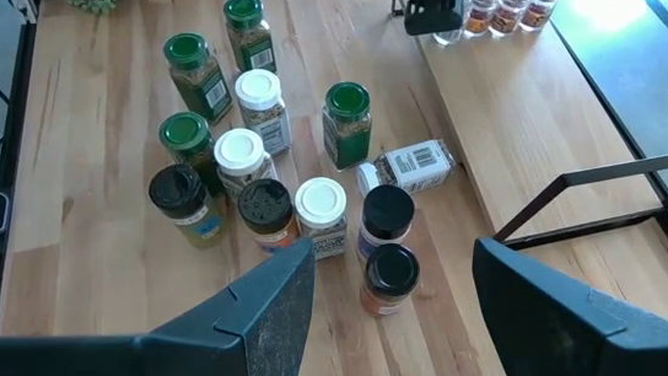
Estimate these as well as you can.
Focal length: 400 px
The range from the camera to the spot at (346, 28) is 597 millimetres.
The spot at (511, 52) and the spot at (211, 274) sit about 467 millimetres from each other.
Relative to the camera, the spot at (203, 137) sits at a depth of 379 millimetres.
Measured from the camera, the spot at (6, 316) is 413 millimetres away.
How much farther the spot at (511, 52) is than the spot at (211, 274) from the camera: 83 millimetres.
